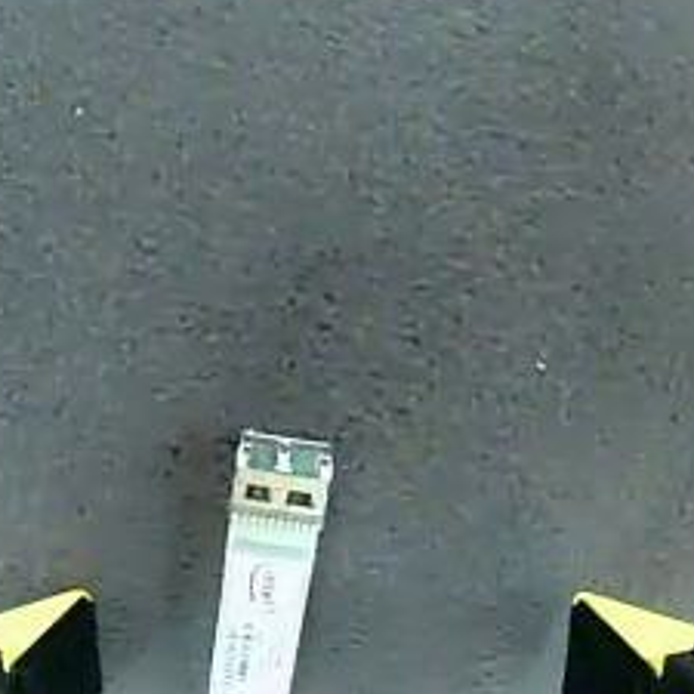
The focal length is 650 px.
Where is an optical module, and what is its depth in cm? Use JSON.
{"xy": [272, 587], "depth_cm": 9.7}
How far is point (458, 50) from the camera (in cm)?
9.5
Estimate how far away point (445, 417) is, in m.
0.103
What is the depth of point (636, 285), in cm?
10.2
